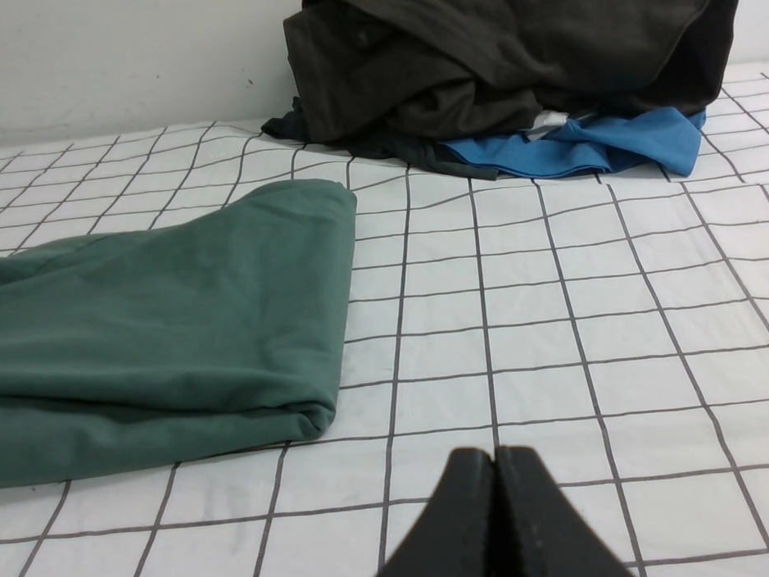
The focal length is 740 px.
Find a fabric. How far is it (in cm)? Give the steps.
Position in the image: (604, 144)
Endpoints: (445, 144), (699, 141)
Span in pixels = √((699 - 445)² + (144 - 141)²) = 254 px
Physical span ≈ 19.4 cm
Depth = focal length × physical span / span in pixels = 740 × 19.4 / 254 = 56.5 cm
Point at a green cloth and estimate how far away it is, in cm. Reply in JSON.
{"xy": [135, 349], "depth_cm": 37.9}
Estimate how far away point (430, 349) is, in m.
0.399
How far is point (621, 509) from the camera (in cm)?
29.7
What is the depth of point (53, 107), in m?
0.747
